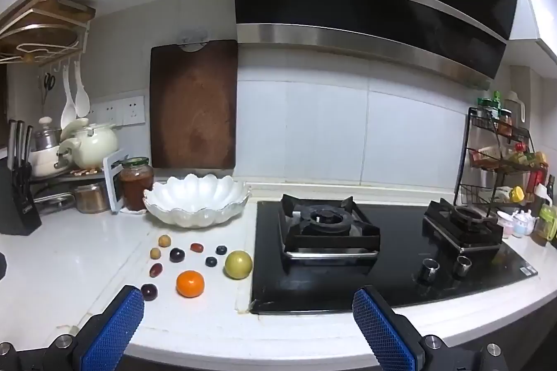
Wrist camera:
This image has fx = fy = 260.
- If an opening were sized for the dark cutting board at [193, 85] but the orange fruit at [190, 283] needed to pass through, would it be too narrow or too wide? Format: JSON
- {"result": "too wide"}
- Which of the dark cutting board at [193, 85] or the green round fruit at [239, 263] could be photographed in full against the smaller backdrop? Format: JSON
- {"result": "the green round fruit"}
